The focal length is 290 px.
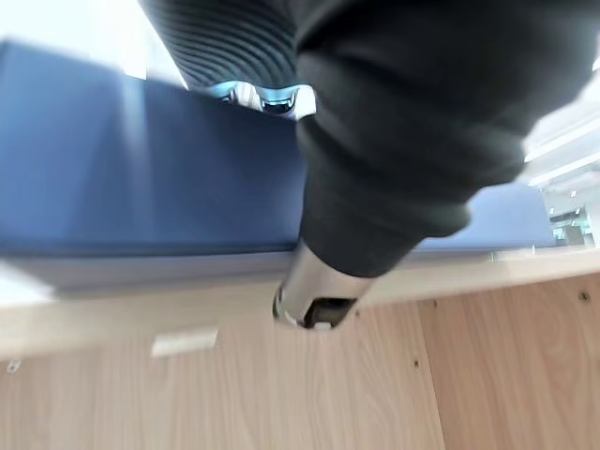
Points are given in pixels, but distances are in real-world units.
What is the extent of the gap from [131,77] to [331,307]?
88 millimetres

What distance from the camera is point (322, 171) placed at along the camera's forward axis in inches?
2.44

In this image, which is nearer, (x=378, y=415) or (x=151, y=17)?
(x=151, y=17)

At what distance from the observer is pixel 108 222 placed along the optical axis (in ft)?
0.262

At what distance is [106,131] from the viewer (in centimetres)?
7.2

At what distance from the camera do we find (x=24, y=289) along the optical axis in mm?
83

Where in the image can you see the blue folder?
(141, 178)

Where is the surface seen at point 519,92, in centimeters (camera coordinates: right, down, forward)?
(3.5, -2.5, 4.8)

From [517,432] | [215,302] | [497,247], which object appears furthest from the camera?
[517,432]

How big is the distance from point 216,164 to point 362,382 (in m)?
0.360

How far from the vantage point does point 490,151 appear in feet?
0.172

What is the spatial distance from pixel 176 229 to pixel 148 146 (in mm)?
23

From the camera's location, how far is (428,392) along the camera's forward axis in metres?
0.417

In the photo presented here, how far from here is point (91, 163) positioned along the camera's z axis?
7.1 cm

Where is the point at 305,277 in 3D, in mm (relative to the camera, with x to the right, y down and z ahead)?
(0, 12, 99)

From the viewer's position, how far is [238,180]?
0.285 ft

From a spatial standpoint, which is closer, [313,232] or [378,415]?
[313,232]
